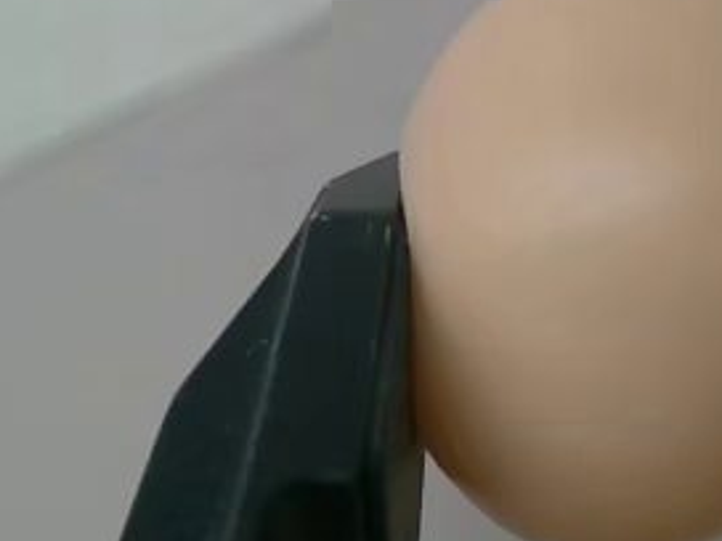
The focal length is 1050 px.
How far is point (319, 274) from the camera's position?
75 millimetres

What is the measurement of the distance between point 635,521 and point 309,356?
26 millimetres

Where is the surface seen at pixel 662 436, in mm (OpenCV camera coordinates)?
(20, 11, 70)

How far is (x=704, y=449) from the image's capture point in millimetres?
70

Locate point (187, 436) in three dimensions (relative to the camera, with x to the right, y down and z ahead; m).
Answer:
(-0.010, 0.010, 0.068)

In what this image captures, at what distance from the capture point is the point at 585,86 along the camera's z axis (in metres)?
0.072

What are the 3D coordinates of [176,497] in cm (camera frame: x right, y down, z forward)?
(-1.1, 1.3, 6.6)

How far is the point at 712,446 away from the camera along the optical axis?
0.229 feet

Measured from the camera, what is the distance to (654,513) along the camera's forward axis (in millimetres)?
73

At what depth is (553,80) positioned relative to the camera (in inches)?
2.87

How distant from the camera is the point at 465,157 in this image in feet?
0.247

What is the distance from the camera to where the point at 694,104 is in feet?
0.228

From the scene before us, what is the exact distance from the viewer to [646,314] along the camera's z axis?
0.068 metres
